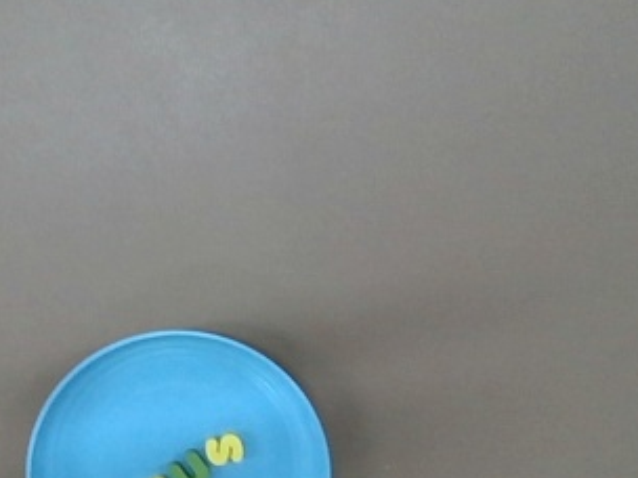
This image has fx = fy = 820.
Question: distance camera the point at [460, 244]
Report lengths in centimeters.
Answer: Looks like 55.1 centimetres.

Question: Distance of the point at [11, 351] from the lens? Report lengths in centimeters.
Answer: Its depth is about 51.5 centimetres.

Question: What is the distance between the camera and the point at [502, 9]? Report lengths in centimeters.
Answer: Its depth is about 54.2 centimetres.

